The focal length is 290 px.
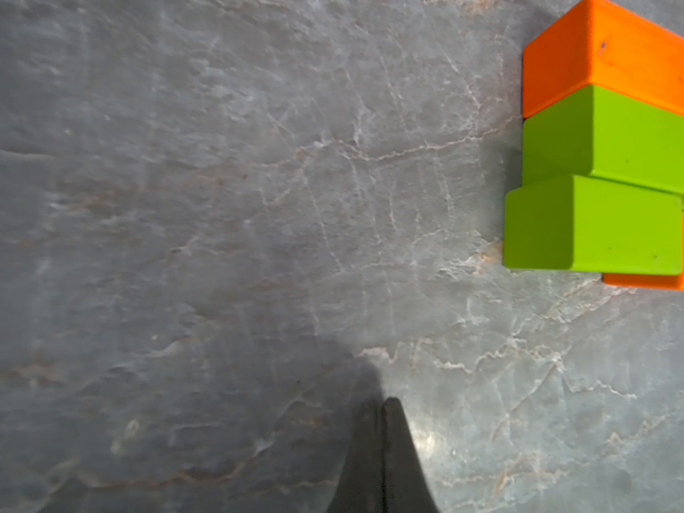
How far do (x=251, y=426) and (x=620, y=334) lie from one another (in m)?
0.169

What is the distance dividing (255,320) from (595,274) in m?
0.151

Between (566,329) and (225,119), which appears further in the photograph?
(566,329)

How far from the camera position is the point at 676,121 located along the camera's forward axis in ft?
0.320

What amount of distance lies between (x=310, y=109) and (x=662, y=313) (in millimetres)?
201

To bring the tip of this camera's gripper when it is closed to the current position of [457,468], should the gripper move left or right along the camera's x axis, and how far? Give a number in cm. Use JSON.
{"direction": "right", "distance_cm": 3.4}

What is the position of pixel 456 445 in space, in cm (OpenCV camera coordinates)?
(4.4, 6.7, 10.6)

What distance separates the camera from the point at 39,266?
8.0cm

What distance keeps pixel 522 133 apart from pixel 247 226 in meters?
0.116

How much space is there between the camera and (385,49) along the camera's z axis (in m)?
0.102

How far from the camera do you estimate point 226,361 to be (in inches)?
3.52

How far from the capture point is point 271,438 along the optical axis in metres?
0.092

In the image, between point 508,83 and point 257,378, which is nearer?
point 257,378

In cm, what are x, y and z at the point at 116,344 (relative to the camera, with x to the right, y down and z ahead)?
(-5.9, 2.2, 8.4)

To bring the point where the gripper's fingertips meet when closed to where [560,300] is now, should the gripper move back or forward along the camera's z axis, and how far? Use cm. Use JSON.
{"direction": "forward", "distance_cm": 2.4}

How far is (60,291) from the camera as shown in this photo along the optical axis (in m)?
0.081

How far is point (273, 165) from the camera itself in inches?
3.66

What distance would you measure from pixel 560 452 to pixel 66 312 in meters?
0.183

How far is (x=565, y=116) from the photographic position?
3.81 inches

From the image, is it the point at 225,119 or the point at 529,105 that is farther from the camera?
the point at 529,105

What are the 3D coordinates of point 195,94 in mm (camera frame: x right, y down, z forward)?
(-42, -44, 88)

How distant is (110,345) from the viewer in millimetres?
83

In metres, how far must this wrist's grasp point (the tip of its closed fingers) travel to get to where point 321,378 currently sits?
0.021

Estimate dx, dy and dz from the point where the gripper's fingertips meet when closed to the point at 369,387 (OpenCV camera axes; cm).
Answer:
(-0.1, -0.7, 0.4)

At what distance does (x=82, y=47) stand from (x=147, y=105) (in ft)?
0.062
